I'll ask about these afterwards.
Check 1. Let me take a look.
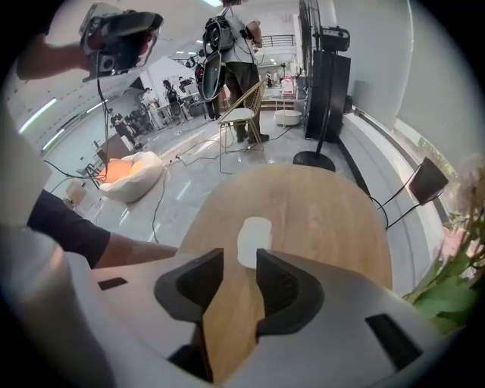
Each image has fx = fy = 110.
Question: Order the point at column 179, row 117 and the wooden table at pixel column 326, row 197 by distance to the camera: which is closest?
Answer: The wooden table at pixel column 326, row 197.

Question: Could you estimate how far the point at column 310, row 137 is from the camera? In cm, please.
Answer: 135.1 centimeters.

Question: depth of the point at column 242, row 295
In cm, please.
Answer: 16.2 centimeters.

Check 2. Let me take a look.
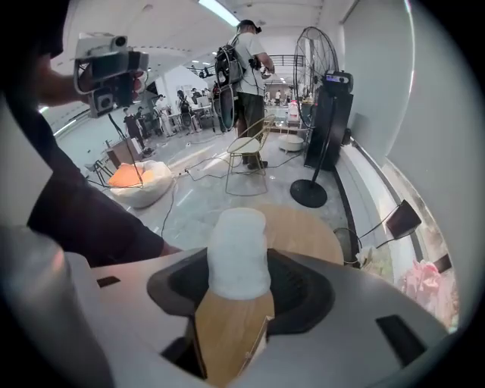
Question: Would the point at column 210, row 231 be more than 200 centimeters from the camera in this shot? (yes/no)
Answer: No.

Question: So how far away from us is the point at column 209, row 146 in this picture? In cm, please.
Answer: 248.5 centimeters.

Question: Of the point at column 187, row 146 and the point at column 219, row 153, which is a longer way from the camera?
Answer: The point at column 187, row 146.

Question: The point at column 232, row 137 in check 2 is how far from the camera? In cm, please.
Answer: 278.0 centimeters.

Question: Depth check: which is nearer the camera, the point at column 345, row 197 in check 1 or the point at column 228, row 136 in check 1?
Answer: The point at column 345, row 197 in check 1.

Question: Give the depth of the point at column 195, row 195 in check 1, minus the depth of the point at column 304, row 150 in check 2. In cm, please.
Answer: -94.9 centimeters.

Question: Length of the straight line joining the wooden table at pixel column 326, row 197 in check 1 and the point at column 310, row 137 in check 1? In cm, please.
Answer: 151.5 centimeters.

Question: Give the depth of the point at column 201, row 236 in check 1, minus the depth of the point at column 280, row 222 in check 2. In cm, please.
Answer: -21.5 centimeters.

